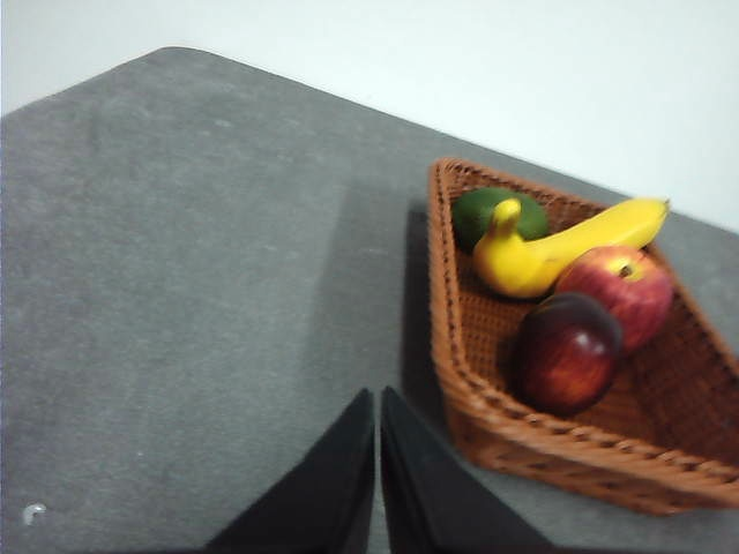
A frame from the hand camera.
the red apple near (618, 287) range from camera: 12.8 inches
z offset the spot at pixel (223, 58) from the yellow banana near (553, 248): 11.6 inches
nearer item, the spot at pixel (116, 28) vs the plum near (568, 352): the plum near (568, 352)
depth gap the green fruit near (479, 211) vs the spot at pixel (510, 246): 2.6 inches
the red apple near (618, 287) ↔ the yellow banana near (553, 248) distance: 2.4 inches
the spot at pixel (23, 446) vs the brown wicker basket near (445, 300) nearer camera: the spot at pixel (23, 446)
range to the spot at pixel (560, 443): 8.5 inches
